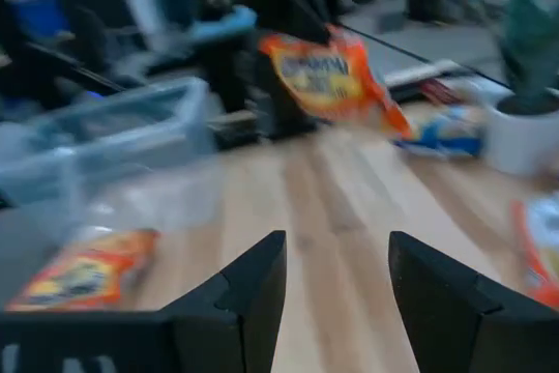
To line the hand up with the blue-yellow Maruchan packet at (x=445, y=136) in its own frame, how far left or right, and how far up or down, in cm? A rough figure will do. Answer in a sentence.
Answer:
It's 18 centimetres right and 4 centimetres down in the gripper's frame.
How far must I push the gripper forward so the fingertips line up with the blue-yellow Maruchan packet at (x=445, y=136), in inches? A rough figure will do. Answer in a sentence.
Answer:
For the fingertips to be even with the blue-yellow Maruchan packet at (x=445, y=136), the arm must advance 14 inches.
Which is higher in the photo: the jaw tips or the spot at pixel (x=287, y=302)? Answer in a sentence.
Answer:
In the photo, the jaw tips appear higher than the spot at pixel (x=287, y=302).
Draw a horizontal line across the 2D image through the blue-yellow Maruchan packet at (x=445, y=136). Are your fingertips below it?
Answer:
Yes.
